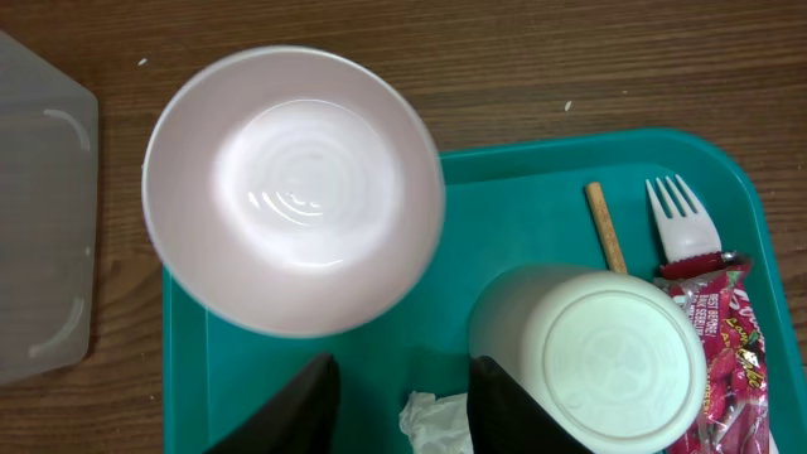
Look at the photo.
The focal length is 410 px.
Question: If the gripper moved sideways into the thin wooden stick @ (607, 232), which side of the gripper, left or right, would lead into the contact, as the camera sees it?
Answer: Right.

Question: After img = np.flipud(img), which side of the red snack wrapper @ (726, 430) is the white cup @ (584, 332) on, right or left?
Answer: Left.

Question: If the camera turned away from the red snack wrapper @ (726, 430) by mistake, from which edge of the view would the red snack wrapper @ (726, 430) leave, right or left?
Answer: Right.

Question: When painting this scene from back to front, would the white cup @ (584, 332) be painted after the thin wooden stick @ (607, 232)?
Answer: Yes.

